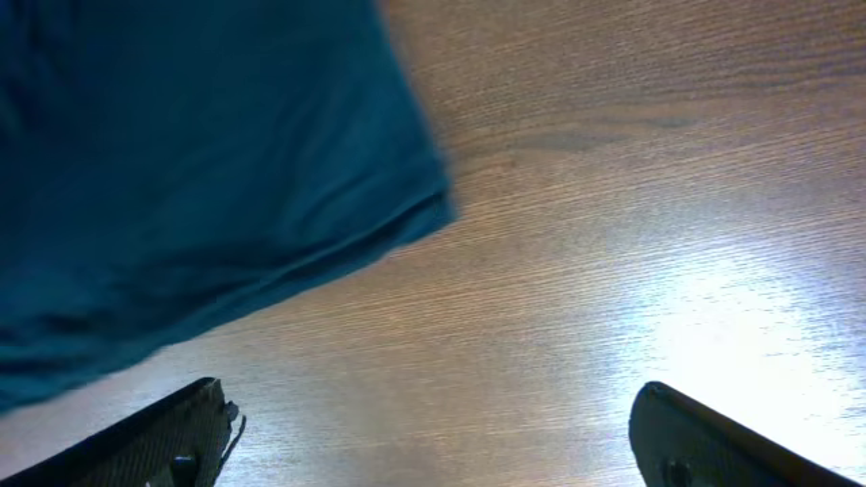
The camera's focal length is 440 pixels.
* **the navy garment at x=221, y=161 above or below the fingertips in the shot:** above
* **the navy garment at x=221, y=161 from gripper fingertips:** 26.1 centimeters
